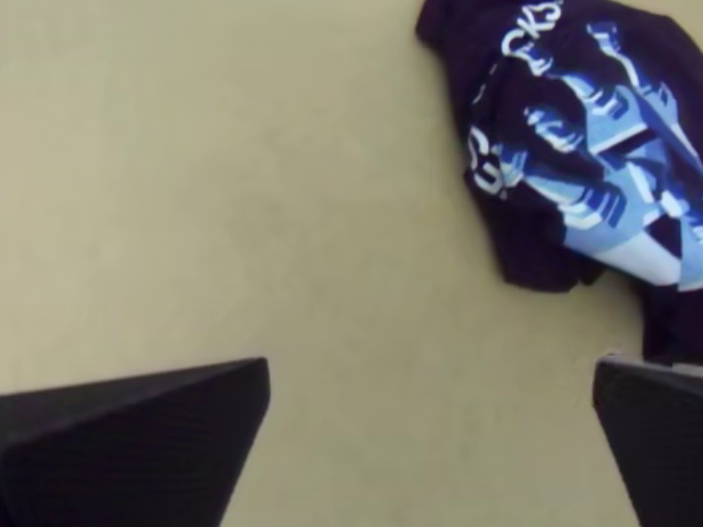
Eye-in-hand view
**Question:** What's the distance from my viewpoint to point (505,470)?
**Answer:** 12.2 in

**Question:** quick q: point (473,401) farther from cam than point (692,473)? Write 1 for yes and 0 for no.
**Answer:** 1

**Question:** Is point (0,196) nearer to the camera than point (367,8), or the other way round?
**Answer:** point (0,196)

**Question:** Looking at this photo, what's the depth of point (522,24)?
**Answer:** 12.9 in

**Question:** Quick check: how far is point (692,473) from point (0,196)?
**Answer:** 15.2 in

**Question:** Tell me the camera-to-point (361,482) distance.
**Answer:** 11.7 in

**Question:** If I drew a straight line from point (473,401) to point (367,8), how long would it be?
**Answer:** 11.5 in

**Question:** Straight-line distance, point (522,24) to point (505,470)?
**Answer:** 11.3 in

